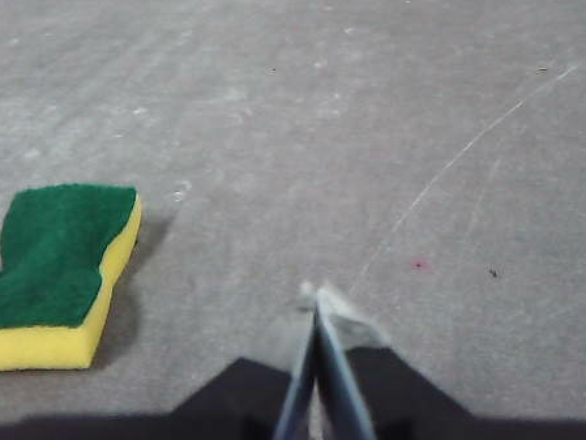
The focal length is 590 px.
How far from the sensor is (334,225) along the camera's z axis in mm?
339

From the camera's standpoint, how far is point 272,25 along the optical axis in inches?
23.72

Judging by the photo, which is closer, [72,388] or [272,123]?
[72,388]

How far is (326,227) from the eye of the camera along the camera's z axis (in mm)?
337

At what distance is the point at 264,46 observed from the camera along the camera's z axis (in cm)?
55.8

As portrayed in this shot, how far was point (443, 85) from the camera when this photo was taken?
18.30 inches

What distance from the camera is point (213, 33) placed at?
598 mm

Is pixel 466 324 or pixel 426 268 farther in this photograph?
pixel 426 268

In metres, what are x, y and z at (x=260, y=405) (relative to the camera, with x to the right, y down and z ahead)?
(-0.004, 0.026, 0.083)

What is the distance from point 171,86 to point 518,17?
1.130 ft

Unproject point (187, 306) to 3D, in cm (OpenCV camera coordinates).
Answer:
(-5.3, 4.3, 29.9)

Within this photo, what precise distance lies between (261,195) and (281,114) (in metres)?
0.11

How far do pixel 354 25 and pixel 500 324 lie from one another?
1.309 feet

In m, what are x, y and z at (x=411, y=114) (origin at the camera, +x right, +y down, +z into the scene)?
(0.089, -0.079, 0.432)

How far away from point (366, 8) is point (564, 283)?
0.43 metres

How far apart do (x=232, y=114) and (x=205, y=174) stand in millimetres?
83

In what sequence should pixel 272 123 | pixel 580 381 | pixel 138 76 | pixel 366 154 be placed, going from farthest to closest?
pixel 138 76
pixel 272 123
pixel 366 154
pixel 580 381

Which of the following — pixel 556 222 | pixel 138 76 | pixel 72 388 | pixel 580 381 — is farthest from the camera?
pixel 138 76

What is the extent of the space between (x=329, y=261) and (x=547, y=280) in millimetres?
110

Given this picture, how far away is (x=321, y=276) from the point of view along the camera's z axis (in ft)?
1.01

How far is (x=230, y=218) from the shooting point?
0.35 metres

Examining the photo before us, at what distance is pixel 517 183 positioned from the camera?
13.90 inches
